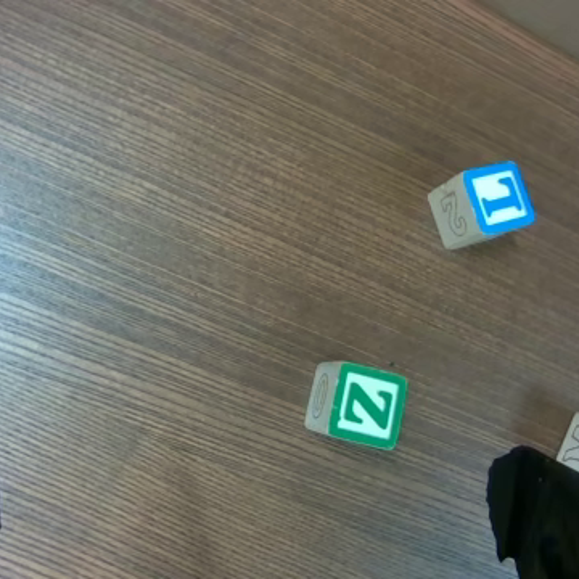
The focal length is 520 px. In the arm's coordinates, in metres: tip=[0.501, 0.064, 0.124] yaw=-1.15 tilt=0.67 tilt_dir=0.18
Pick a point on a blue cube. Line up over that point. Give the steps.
Blue cube: pixel (488, 205)
Where the gripper would land: (193, 428)
Offset right in the image ≈ 0.128 m
Offset up in the image ≈ 0.099 m
Image right, in the arm's axes = (cos(yaw), sin(yaw)) = (cos(-1.15), sin(-1.15)) = (0.408, -0.913)
Image up, in the arm's axes = (-sin(yaw), cos(yaw)) = (0.913, 0.408)
Move = offset right × image right + offset up × image up = 0.128 × (0.408, -0.913) + 0.099 × (0.913, 0.408) = (0.143, -0.076) m
Goal = tip + move = (0.501, 0.064) + (0.143, -0.076) = (0.644, -0.012) m
Distance to move = √(0.143² + (-0.076)²) = 0.162 m
Already lined up (within 0.02 m)? 0.162 ≥ 0.02, so no
